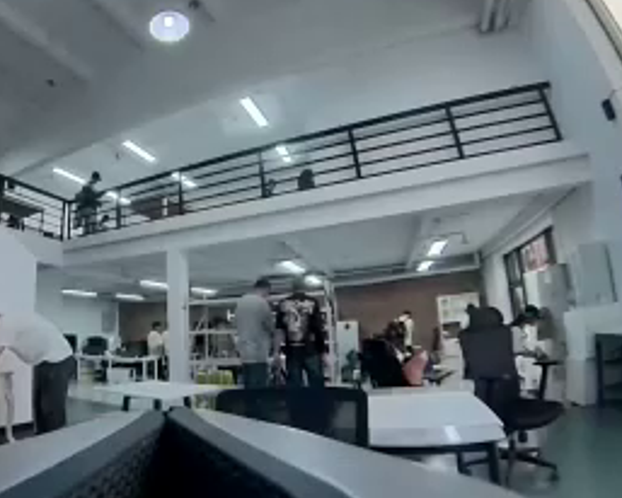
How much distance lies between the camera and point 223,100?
15.361ft

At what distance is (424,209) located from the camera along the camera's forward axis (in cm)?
427.8

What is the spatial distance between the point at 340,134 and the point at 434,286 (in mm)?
3267

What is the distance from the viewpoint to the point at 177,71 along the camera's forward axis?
4.602 metres

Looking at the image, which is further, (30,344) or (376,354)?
(376,354)

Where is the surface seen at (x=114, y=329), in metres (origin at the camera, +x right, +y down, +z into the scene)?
(-3.361, 1.511, 5.721)

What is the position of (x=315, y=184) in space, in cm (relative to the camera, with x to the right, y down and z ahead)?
(7.8, -80.7, 472.3)

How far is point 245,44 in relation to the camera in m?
4.554

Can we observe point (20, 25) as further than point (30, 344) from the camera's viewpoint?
Yes

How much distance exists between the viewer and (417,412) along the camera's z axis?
1.648 metres

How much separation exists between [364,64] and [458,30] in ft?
4.298

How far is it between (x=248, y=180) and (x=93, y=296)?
3611 mm

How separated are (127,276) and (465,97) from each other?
5556 mm

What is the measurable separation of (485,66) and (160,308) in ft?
19.666

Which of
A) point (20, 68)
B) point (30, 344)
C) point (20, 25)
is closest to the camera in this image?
point (30, 344)

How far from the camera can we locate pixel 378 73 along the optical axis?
15.120 ft

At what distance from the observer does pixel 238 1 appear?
431.7 cm

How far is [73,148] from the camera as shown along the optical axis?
15.213 feet

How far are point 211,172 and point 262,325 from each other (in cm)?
235.7

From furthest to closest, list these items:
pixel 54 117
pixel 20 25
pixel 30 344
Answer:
pixel 54 117, pixel 20 25, pixel 30 344

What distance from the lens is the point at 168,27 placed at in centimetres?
373.8

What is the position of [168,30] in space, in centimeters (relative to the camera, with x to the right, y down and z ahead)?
(-156.0, -270.4, 376.5)
